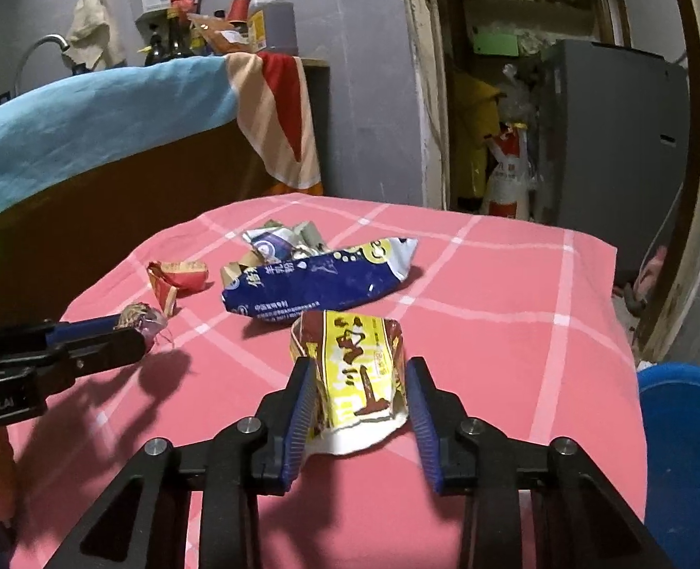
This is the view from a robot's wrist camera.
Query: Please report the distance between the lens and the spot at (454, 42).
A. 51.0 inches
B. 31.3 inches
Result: A.
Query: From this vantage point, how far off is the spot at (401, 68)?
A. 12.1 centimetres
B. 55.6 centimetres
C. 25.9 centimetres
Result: B.
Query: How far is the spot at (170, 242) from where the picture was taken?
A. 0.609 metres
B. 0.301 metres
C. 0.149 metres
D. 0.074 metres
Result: B.
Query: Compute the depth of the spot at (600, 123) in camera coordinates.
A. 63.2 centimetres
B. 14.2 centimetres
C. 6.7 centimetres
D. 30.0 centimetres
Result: A.
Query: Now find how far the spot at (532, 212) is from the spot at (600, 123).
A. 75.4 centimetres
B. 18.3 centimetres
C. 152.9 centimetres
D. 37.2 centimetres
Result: A.
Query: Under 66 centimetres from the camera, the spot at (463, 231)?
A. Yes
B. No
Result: A.
